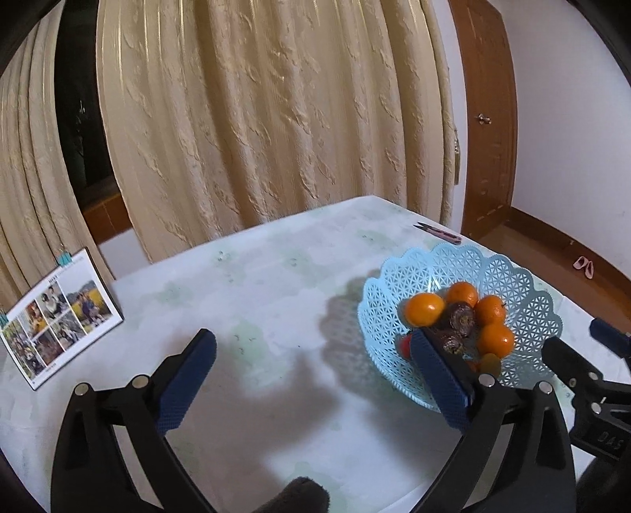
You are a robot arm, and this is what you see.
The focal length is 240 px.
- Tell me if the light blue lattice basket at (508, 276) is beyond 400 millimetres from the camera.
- no
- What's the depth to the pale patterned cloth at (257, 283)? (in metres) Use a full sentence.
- The depth of the pale patterned cloth at (257, 283) is 0.354 metres.
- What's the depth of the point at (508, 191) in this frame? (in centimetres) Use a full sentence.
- The depth of the point at (508, 191) is 160.8 centimetres.
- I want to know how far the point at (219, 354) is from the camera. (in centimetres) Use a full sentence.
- Measured from the camera, the point at (219, 354) is 25.0 centimetres away.
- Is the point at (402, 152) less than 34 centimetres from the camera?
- no
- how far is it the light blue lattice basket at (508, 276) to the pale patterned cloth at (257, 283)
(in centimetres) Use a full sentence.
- A straight line from the light blue lattice basket at (508, 276) to the pale patterned cloth at (257, 283) would be 34.3 centimetres long.
